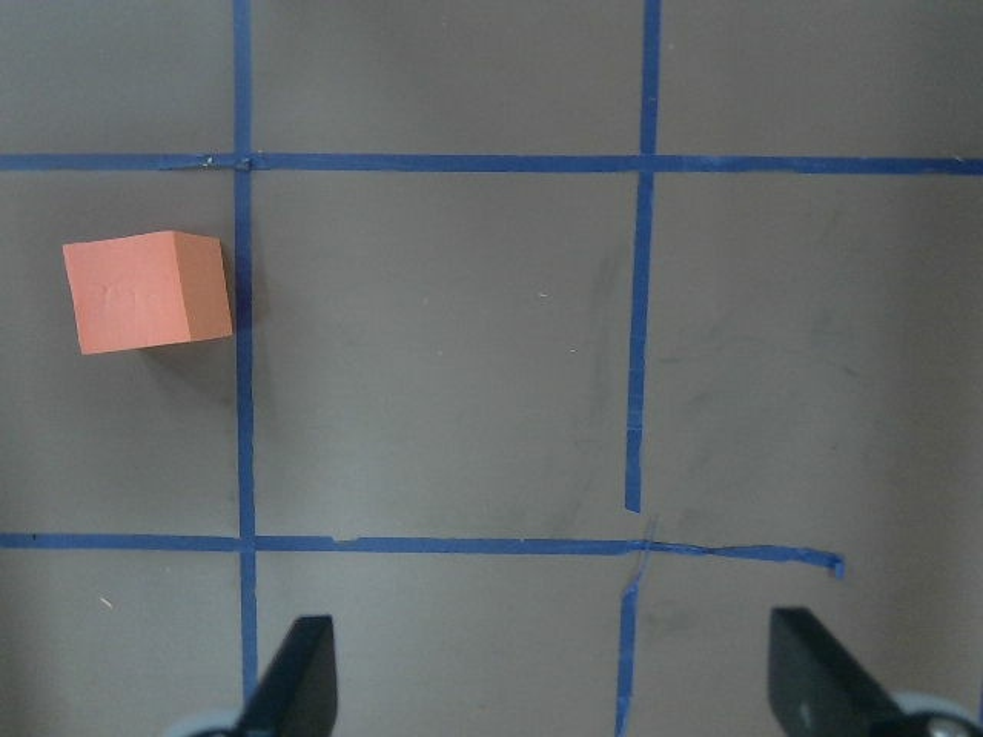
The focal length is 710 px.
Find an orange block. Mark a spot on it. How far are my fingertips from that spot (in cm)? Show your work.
Where the fingertips would meet: pixel (547, 627), depth ≈ 16.0 cm
Orange block: pixel (145, 290), depth ≈ 37.6 cm
Ahead = object depth - fingertip depth = 37.6 - 16.0 = 21.6 cm
Right of the fingertips ≈ -19.6 cm
Down from the fingertips ≈ -10.0 cm
Total distance = √(ahead² + right² + down²) = √(21.6² + (-19.6)² + (-10.0)²) = 30.8 cm
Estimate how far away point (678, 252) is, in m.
0.430
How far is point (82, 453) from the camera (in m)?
0.449
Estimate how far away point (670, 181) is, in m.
0.425
